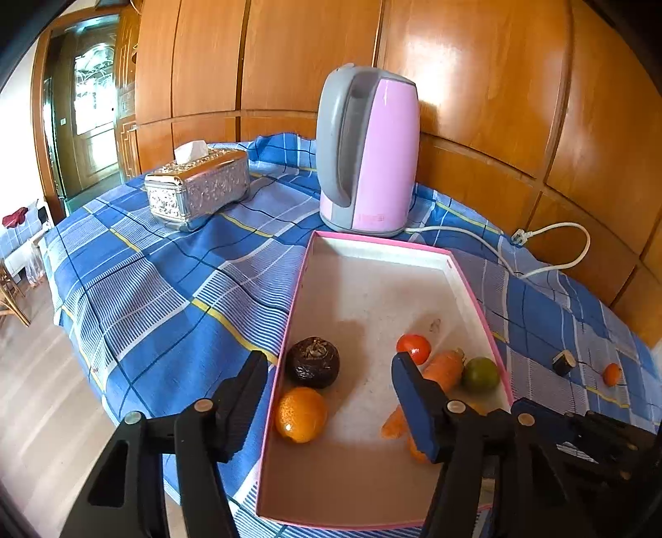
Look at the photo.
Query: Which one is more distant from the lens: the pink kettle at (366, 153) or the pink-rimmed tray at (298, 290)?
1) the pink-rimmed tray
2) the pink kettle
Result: 2) the pink kettle
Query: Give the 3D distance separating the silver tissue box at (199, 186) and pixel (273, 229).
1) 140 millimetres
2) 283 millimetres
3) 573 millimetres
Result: 1) 140 millimetres
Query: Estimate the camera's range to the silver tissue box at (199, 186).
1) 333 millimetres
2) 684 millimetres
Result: 1) 333 millimetres
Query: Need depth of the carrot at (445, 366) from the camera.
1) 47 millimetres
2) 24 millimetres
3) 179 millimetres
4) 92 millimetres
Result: 3) 179 millimetres
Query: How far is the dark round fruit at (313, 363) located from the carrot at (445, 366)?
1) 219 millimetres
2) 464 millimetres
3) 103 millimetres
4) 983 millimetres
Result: 3) 103 millimetres
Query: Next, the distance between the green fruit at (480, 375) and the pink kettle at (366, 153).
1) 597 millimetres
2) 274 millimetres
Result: 2) 274 millimetres
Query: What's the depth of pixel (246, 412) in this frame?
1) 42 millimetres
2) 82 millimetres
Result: 2) 82 millimetres
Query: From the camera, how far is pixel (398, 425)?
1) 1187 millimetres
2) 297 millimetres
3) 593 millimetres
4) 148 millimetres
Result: 4) 148 millimetres
